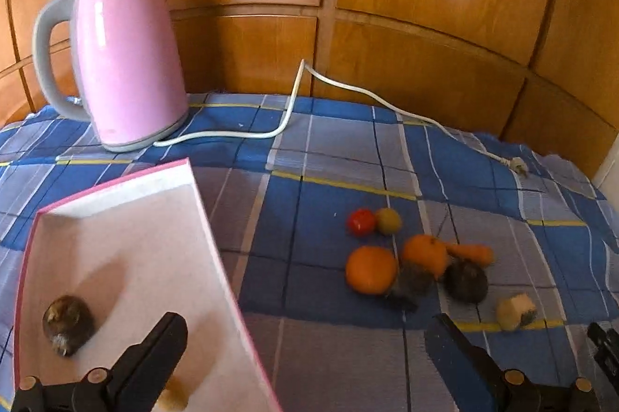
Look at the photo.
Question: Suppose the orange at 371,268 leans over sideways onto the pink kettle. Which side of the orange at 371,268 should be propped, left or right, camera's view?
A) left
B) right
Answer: A

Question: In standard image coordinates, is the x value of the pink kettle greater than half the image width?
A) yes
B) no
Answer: B

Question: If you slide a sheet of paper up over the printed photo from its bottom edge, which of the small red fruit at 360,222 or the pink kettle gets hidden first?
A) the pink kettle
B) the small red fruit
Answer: B

